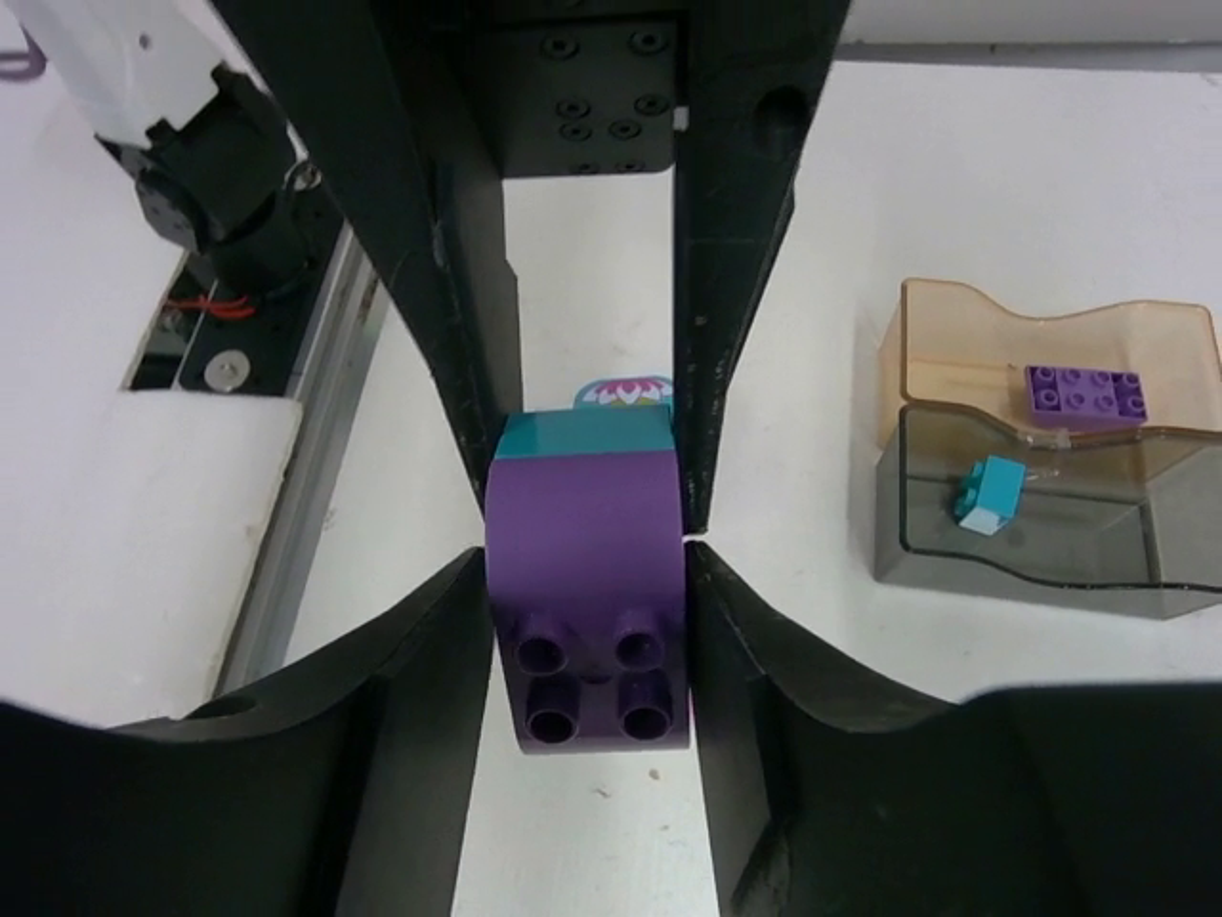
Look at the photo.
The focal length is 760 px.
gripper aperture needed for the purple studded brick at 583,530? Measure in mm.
31 millimeters
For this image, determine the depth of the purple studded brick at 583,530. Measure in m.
0.120 meters
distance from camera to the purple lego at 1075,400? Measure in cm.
42.2 centimeters
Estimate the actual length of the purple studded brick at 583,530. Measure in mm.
53 millimeters
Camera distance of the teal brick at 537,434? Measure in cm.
13.6 centimeters
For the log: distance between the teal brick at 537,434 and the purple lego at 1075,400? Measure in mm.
398 millimeters
